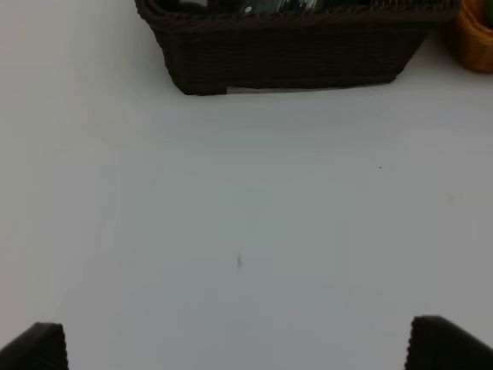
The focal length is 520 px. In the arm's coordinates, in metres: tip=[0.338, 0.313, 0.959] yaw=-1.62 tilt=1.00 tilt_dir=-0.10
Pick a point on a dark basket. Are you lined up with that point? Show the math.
Dark basket: pixel (287, 56)
Where the gripper would land if it went straight down: below the picture
Offset right in the picture ≈ 0.079 m
Offset up in the picture ≈ 0.360 m
Picture right, in the arm's axes = (cos(yaw), sin(yaw)) = (cos(-1.62), sin(-1.62)) = (-0.049, -0.999)
Picture up, in the arm's axes = (-sin(yaw), cos(yaw)) = (0.999, -0.049)
Move = offset right * picture right + offset up * picture up = 0.079 * (-0.049, -0.999) + 0.360 * (0.999, -0.049) = (0.356, -0.097) m
Target = tip + move = (0.338, 0.313) + (0.356, -0.097) = (0.694, 0.216) m
Distance to move = sqrt(0.356^2 + (-0.097)^2) = 0.369 m
Lined up (within 0.02 m)? 0.369 >= 0.02, so no
